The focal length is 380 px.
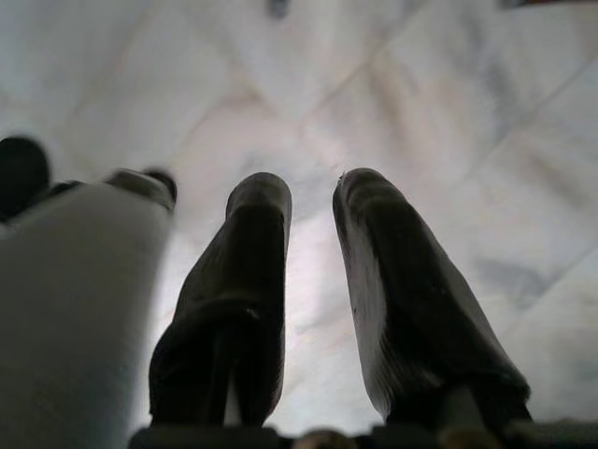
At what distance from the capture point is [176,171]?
59.9 cm

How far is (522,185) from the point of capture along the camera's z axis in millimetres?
800

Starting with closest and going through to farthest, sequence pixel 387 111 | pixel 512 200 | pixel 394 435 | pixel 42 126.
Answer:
pixel 394 435, pixel 42 126, pixel 387 111, pixel 512 200

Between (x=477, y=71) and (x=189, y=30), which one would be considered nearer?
(x=189, y=30)

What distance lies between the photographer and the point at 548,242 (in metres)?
0.826

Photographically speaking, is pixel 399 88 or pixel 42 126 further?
pixel 399 88

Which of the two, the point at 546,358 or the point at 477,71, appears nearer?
the point at 477,71

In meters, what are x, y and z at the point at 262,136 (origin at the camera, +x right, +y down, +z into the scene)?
(-0.060, -0.135, 0.617)

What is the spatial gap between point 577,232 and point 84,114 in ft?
3.262

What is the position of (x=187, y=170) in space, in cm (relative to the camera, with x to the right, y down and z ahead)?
(-17.7, -7.7, 60.2)

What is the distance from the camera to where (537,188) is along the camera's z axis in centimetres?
81.0

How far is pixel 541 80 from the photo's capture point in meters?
0.802

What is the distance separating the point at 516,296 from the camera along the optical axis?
825mm

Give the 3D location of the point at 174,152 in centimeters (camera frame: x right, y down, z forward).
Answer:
(-19.5, -10.6, 59.4)

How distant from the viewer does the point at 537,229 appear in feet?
2.685

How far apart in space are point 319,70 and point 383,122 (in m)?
0.141

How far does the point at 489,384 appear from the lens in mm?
69

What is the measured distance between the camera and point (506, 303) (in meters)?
0.823

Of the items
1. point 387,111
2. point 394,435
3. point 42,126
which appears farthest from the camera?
point 387,111

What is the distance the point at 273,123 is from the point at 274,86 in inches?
2.32

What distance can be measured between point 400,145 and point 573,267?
1.713ft

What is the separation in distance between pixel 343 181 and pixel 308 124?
1.829 feet

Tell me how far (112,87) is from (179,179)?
166mm
